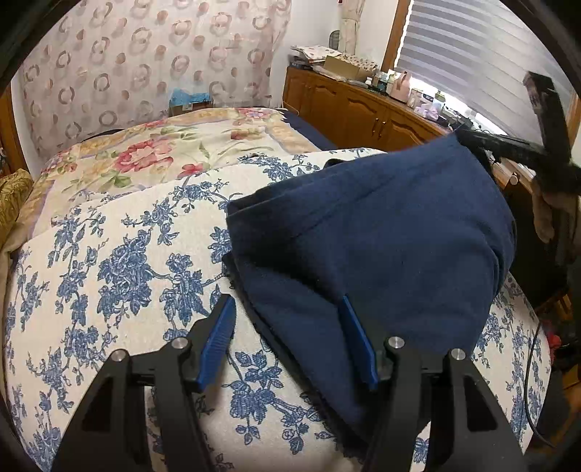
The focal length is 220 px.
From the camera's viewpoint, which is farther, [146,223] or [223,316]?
[146,223]

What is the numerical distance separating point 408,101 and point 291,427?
1.677 m

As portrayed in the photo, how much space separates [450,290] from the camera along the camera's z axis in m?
0.117

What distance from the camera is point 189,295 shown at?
127 mm

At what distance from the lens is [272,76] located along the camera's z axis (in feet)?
5.321

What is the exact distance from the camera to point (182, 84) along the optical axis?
4.213ft

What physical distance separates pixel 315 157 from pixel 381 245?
0.564ft

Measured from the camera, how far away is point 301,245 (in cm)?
11.9

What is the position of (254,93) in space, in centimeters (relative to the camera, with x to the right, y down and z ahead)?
(-30.0, -128.8, 162.5)

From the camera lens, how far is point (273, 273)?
124mm

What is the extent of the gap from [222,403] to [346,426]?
0.067 meters

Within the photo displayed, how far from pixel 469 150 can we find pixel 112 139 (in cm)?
127.9

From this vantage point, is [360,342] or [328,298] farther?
[328,298]

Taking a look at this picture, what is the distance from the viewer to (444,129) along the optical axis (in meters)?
0.935

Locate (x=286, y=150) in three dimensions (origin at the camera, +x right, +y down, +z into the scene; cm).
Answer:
(-0.7, -36.1, 83.9)

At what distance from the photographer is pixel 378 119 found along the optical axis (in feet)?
3.734

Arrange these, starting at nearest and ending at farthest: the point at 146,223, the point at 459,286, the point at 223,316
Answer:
the point at 223,316, the point at 459,286, the point at 146,223

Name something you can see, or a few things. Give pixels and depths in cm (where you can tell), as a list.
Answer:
- blue box [191,100]: 133.3 cm
- yellow cushion [11,196]
- pink-flowered quilt [174,153]: 73.0 cm
- blue-flowered bedspread [120,272]: 12.4 cm
- navy blue garment [381,236]: 13.1 cm
